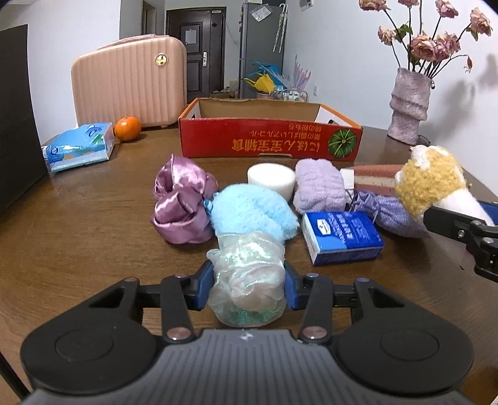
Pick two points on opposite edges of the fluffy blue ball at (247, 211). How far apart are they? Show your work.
Physical size ≈ 9.0 cm
Opposite edges: (206, 206), (297, 218)
Size in the image = √((297 - 206)² + (218 - 206)²) = 92 px
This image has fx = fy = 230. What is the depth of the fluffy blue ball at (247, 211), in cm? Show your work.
Distance from the camera = focal length × physical size / size in the image = 230 × 9.0 / 92 = 22.5 cm
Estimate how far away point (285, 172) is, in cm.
28.3
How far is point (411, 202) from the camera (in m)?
0.15
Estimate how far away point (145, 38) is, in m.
0.45
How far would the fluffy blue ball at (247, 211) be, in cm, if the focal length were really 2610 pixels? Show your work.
Distance from the camera = focal length × physical size / size in the image = 2610 × 9.0 / 92 = 255.3 cm
